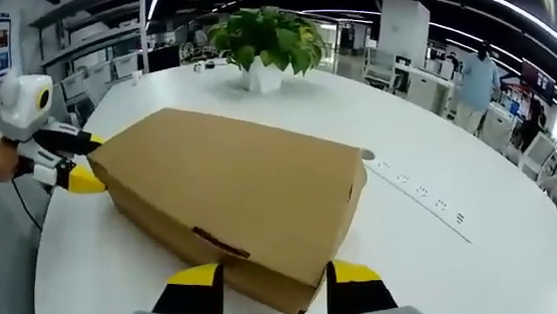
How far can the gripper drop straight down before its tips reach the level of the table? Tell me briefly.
The fingertips are 74 mm off the table.
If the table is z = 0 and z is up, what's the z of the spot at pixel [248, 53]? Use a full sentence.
Relative to the table, the height of the spot at pixel [248, 53] is 143 mm.
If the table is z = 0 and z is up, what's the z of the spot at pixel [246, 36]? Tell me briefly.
The spot at pixel [246, 36] is 194 mm above the table.
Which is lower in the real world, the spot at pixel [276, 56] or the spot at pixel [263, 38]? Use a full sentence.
Of the spot at pixel [276, 56] and the spot at pixel [263, 38], the spot at pixel [276, 56] is lower.
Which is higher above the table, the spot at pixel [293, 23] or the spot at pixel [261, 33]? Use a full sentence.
Of the spot at pixel [293, 23] and the spot at pixel [261, 33], the spot at pixel [293, 23] is higher.
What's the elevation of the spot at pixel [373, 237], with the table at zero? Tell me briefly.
The spot at pixel [373, 237] is 0 mm above the table.
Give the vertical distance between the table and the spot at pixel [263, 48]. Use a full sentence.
Relative to the table, the height of the spot at pixel [263, 48] is 154 mm.
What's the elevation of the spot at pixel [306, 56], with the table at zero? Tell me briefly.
The spot at pixel [306, 56] is 135 mm above the table.
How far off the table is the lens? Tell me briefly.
The camera is 195 mm above the table.
